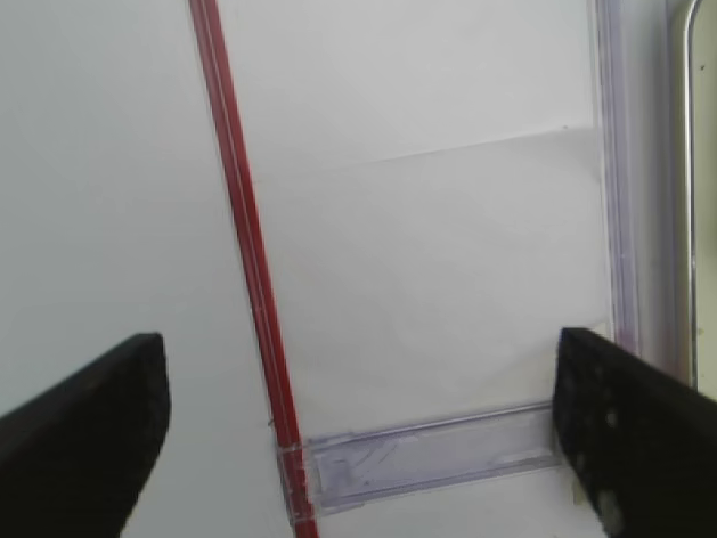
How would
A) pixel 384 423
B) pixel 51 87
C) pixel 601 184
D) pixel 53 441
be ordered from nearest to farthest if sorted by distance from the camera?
pixel 53 441
pixel 51 87
pixel 601 184
pixel 384 423

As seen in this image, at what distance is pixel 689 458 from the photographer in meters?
0.078

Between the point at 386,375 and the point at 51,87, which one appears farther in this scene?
the point at 386,375

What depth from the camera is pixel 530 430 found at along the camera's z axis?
0.282 meters

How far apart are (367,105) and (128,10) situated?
0.103m

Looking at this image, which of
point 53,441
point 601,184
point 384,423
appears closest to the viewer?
point 53,441

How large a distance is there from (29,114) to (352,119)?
133 millimetres

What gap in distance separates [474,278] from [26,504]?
0.210m

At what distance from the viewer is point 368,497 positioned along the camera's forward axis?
11.26 inches

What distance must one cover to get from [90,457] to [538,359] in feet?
0.730

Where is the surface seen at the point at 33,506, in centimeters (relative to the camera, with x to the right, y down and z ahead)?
(-4.3, 3.1, 7.6)

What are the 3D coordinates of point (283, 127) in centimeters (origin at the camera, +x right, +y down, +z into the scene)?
(-3.2, -6.1, 23.6)

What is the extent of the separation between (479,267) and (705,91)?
0.122 m

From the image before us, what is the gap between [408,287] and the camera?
258 millimetres

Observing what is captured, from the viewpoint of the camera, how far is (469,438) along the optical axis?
28.1 centimetres

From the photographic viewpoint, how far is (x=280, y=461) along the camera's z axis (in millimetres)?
277

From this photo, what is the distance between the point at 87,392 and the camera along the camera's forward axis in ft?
0.301

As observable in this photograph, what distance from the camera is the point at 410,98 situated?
0.774 ft

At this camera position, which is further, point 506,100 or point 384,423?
point 384,423

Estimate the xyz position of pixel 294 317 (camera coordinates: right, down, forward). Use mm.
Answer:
(-29, 22, 259)

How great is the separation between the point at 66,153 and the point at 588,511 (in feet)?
0.992

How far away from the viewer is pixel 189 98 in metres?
0.231
